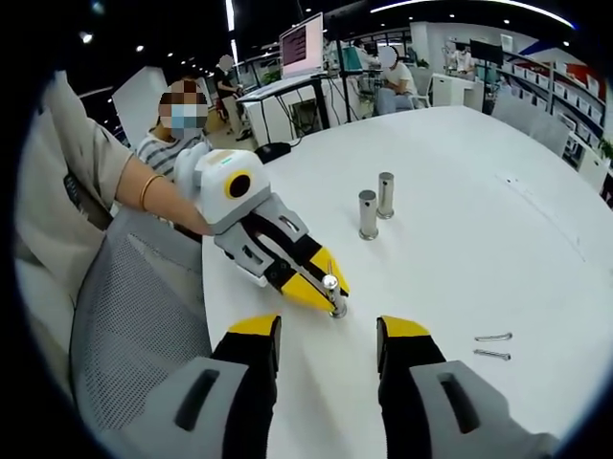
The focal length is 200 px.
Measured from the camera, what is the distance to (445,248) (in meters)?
0.220

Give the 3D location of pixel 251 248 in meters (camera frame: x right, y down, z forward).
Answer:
(-0.064, 0.017, 0.180)

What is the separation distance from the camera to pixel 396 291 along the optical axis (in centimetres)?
20.1

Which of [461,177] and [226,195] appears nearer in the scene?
[226,195]

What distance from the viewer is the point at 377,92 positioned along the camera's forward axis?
167.1 centimetres

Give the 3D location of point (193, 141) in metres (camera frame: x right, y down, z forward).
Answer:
(-0.578, -0.409, 0.728)

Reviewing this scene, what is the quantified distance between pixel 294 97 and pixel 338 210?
1.905m

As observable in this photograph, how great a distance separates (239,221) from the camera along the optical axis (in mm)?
192

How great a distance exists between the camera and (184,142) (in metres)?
0.669

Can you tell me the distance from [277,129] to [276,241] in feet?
6.682

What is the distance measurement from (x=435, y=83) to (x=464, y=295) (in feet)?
11.168

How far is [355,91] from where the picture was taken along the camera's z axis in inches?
68.27

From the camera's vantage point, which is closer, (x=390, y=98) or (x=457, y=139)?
(x=457, y=139)

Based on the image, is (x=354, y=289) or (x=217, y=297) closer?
(x=354, y=289)

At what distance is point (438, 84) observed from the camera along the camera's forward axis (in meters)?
2.066

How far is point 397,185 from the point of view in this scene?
12.65 inches

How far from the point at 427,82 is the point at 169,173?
2770mm

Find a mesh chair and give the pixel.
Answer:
(125, 325)
